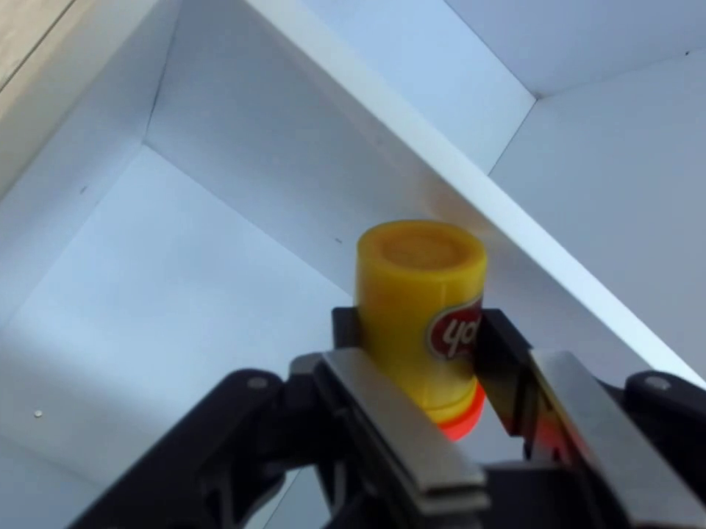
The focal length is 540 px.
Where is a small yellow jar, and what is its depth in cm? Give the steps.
Pixel: (407, 293)
Endpoints: (362, 329), (477, 330)
Span in pixels = √((477 − 362)² + (330 − 329)²) = 115 px
True span ≈ 3.2 cm
Distance = focal length × true span / span in pixels = 540 × 3.2 / 115 = 15.0 cm
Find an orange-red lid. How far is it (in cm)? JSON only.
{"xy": [465, 416], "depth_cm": 15.9}
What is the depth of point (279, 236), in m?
0.387
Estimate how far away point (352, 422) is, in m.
0.102
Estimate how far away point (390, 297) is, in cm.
14.1
